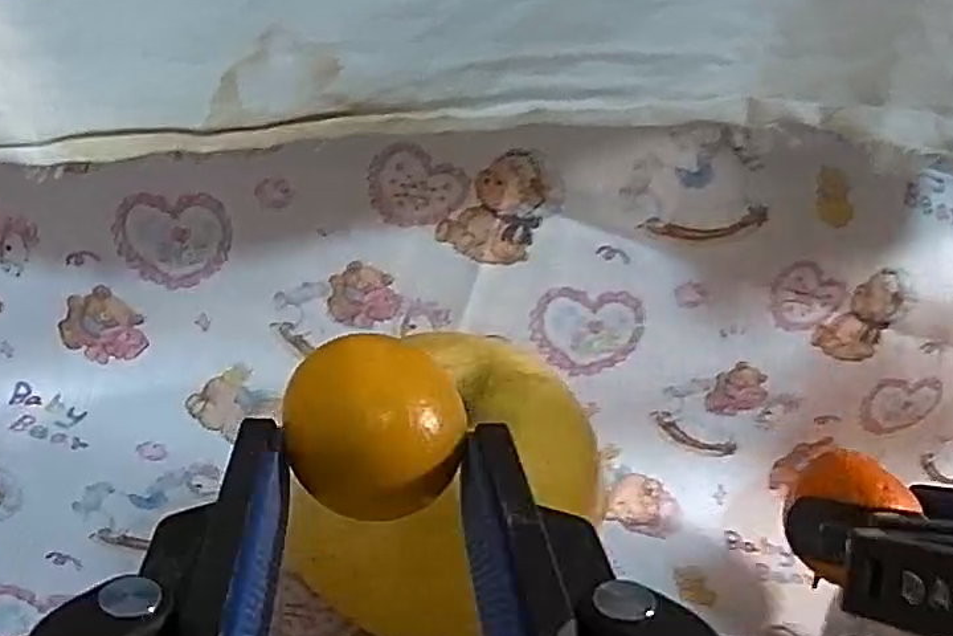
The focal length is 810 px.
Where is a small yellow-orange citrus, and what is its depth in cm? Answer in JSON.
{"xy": [377, 427], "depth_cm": 11.3}
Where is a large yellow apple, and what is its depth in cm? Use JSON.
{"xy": [551, 435], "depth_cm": 18.9}
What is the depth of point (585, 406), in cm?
26.0
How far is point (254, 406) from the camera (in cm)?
26.8
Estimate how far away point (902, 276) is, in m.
0.226
